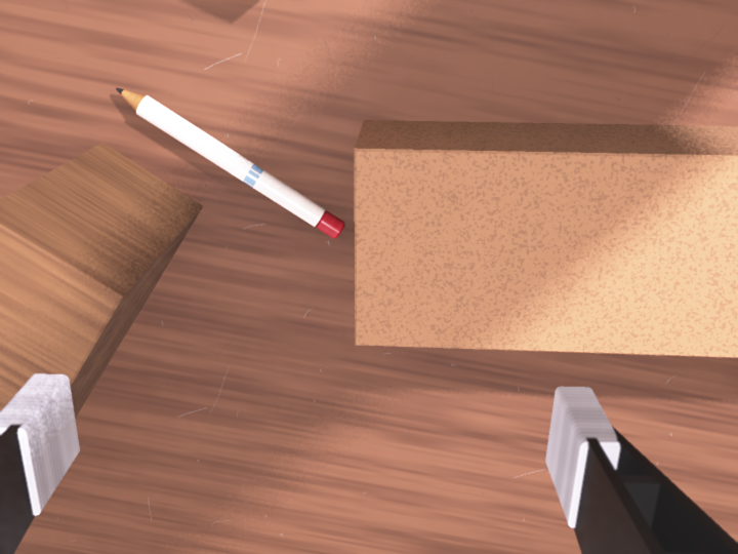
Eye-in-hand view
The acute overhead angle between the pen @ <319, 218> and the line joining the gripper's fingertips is 32°.
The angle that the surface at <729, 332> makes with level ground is 0°.
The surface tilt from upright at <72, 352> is 90°.
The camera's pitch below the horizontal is 66°.
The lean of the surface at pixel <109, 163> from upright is 0°.
